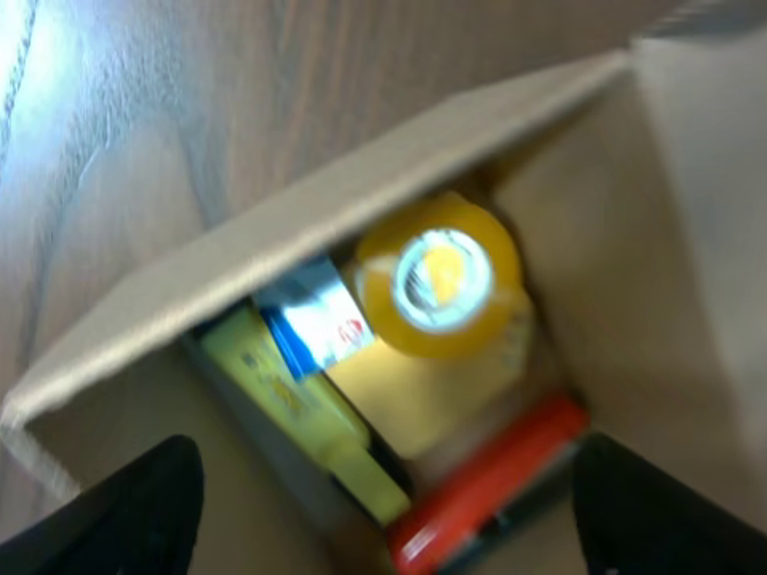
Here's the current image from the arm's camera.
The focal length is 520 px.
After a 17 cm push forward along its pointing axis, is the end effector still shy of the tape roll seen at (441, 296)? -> no
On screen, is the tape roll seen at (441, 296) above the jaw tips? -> Yes.
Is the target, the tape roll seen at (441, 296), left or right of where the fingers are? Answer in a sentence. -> For alignment with the tape roll seen at (441, 296), the direction of travel is right.
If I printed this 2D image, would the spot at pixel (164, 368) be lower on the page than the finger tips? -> No.
